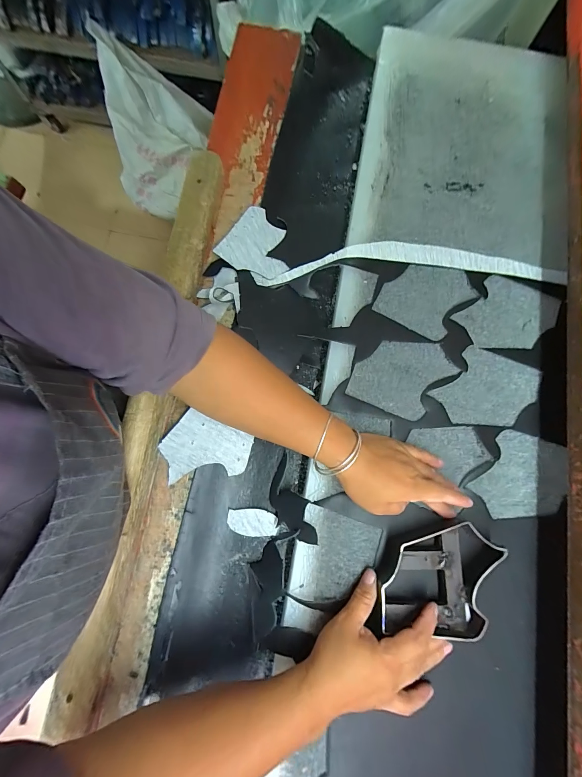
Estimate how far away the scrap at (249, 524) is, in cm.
39.4
